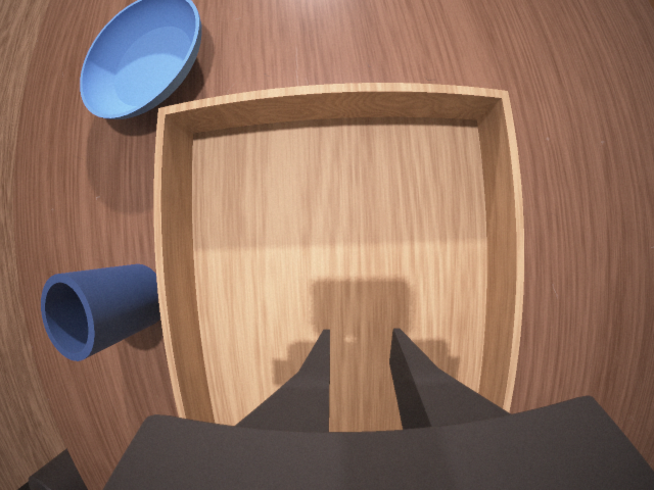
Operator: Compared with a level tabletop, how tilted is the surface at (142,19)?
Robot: 53 degrees
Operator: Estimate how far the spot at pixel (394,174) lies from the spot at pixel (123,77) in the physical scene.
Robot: 21 cm
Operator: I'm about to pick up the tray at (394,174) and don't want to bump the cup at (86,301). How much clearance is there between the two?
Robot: 2 cm
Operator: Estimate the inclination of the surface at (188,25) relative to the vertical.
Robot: 43 degrees
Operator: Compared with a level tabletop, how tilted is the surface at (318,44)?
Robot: 0 degrees
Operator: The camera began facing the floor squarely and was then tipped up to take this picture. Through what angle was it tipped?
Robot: 4 degrees
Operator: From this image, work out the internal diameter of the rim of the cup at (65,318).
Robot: 4 cm
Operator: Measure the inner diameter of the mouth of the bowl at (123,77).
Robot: 10 cm
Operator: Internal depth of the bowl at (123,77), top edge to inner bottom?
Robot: 2 cm
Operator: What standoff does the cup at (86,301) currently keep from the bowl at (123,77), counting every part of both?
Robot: 9 cm
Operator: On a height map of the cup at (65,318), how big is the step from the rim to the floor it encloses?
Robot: 7 cm
